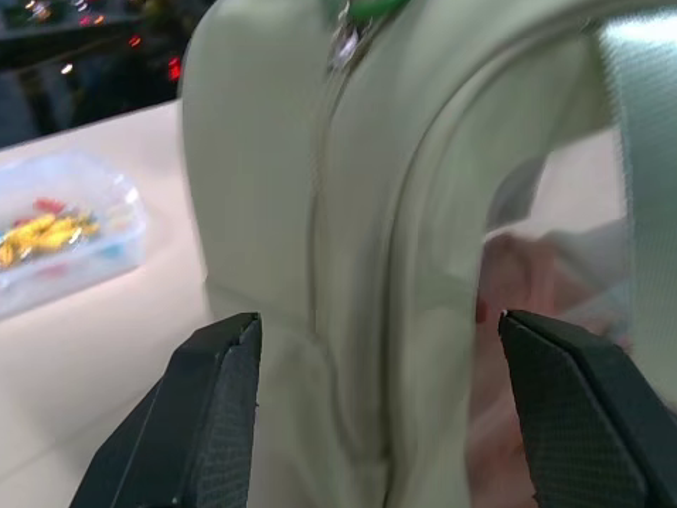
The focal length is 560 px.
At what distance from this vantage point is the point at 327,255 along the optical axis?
0.121 m

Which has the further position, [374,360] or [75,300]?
[75,300]

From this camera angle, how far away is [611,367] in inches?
2.90

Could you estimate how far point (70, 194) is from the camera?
0.412 meters

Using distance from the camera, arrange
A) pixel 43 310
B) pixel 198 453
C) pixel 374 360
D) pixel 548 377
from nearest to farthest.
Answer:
pixel 198 453 < pixel 548 377 < pixel 374 360 < pixel 43 310

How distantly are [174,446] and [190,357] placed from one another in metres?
0.017

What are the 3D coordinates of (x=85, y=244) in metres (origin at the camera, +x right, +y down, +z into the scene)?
(-0.153, -0.006, 0.333)

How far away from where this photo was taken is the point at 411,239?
0.320 feet

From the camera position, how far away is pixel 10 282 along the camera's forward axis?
1.014 feet

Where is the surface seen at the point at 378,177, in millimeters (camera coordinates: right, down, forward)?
(7, -14, 101)

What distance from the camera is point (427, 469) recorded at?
0.117 m

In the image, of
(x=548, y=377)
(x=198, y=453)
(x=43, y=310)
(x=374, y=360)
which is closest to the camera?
(x=198, y=453)

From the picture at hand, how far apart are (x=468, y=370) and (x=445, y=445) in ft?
0.061

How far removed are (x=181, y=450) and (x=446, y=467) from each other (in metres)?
0.076

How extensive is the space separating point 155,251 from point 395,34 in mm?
287

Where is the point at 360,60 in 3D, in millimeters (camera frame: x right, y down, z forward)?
(4, -39, 114)

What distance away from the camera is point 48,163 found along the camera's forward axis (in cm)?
42.4

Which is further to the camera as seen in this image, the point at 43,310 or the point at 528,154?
the point at 43,310

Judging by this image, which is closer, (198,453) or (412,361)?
(198,453)

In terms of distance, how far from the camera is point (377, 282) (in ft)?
0.337

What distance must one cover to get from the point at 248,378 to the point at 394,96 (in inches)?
2.24

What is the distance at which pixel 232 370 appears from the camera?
0.267 ft
